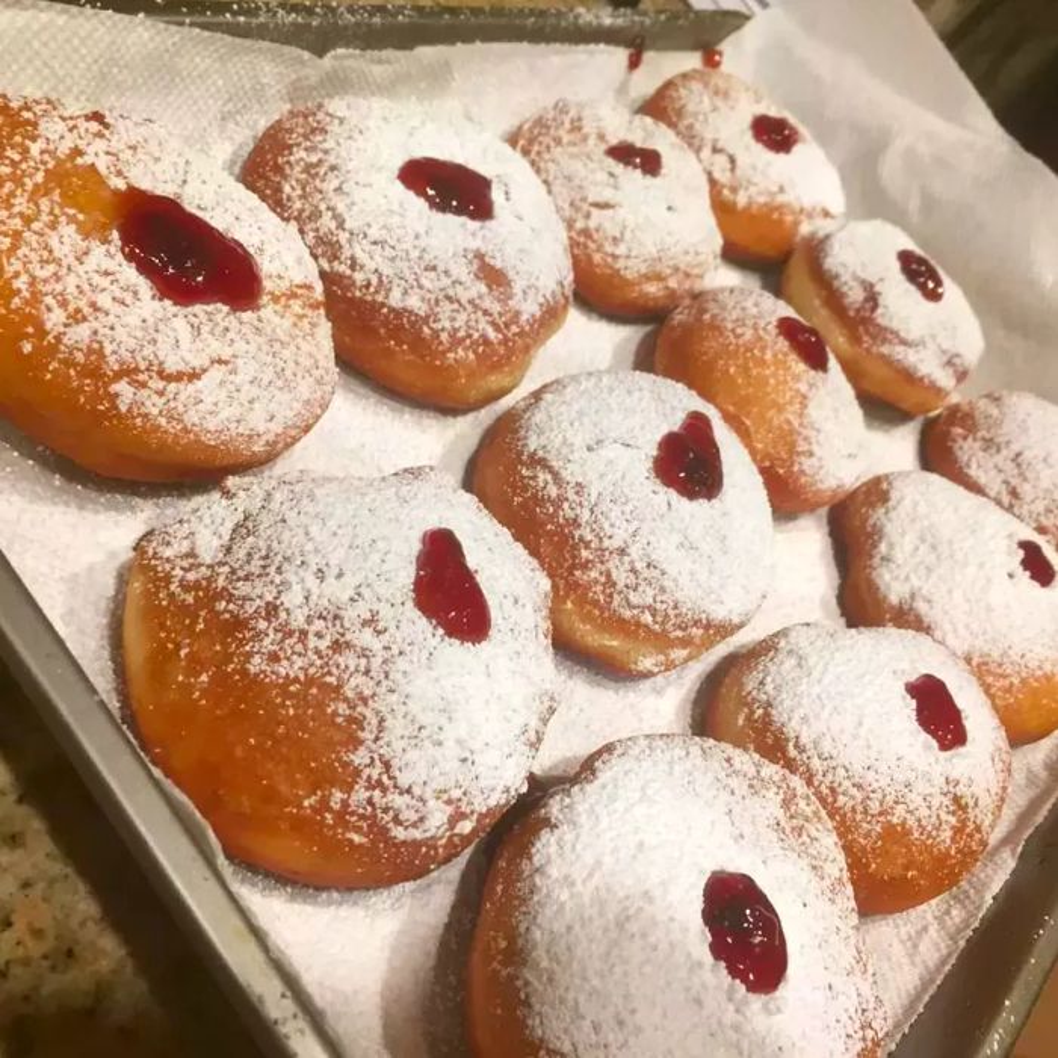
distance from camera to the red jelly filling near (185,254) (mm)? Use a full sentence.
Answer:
The depth of the red jelly filling near (185,254) is 326 millimetres.
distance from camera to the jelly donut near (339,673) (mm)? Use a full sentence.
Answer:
The depth of the jelly donut near (339,673) is 309 millimetres.
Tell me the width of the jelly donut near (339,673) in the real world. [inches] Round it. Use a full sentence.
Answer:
Measured across, the jelly donut near (339,673) comes to 3 inches.
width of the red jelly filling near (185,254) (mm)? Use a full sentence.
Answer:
The red jelly filling near (185,254) measures 17 millimetres across.
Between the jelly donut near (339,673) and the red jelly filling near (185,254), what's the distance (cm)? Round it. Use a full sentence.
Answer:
The segment joining the jelly donut near (339,673) and the red jelly filling near (185,254) has a length of 9 centimetres.
